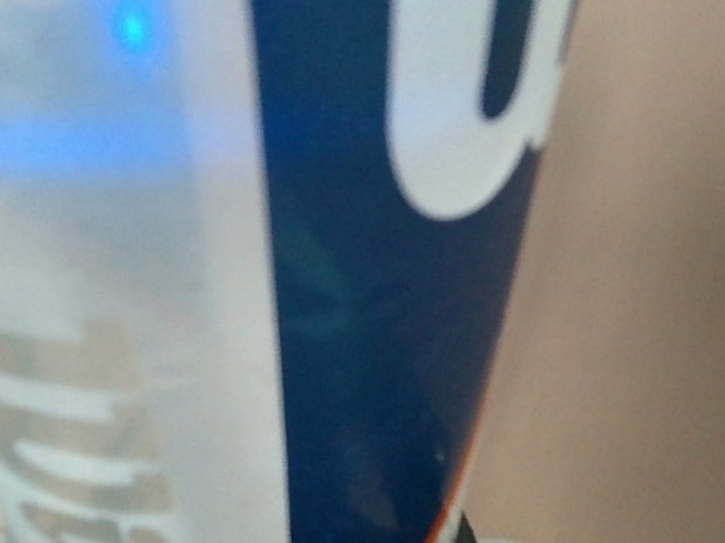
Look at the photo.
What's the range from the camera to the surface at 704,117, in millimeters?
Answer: Depth: 352 millimeters.
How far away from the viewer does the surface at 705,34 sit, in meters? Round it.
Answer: Close to 0.37 meters.
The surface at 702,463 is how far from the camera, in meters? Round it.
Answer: Around 0.28 meters.
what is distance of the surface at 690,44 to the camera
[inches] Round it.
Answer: About 15 inches from the camera.
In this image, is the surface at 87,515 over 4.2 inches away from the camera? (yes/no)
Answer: no
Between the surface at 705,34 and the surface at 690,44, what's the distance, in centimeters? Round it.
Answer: About 1 centimeter, straight-line.
